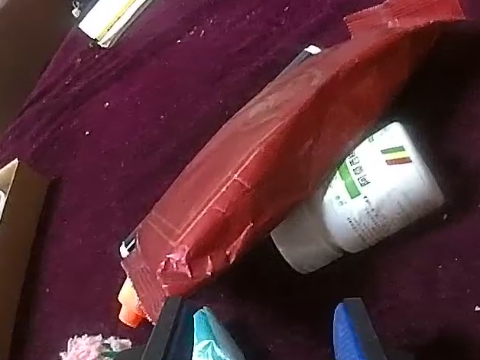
To centre the white bottle located at (380, 189) in the photo, should the white bottle located at (380, 189) be slid left or right, as seen from the camera?
left
For someone standing across from the camera and looking straight back at it, is the white bottle located at (380, 189) to the right or left of the red pouch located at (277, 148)?
left
